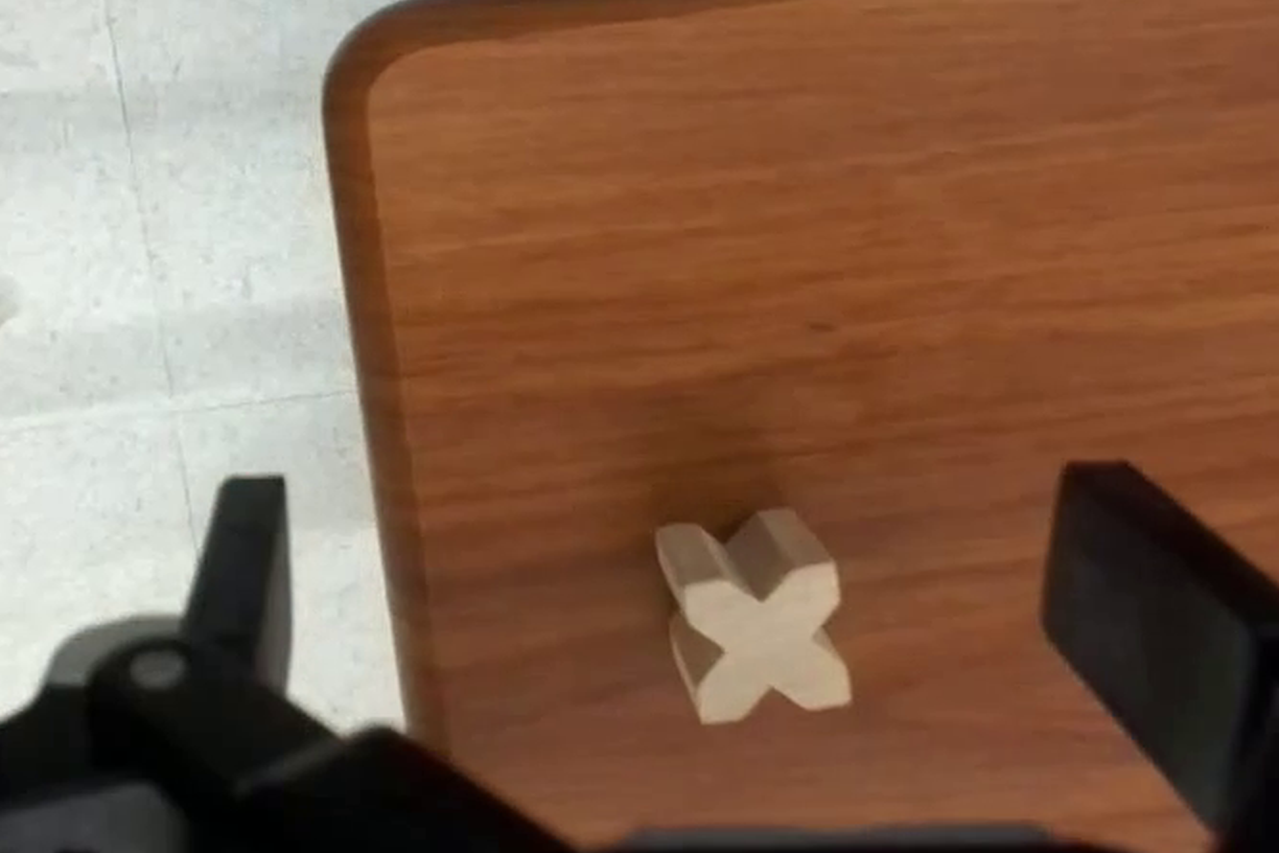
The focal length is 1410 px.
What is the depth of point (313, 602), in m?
1.05
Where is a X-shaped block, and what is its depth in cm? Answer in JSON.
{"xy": [756, 587], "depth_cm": 22.1}
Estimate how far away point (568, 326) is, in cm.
23.1
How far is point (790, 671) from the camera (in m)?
0.22
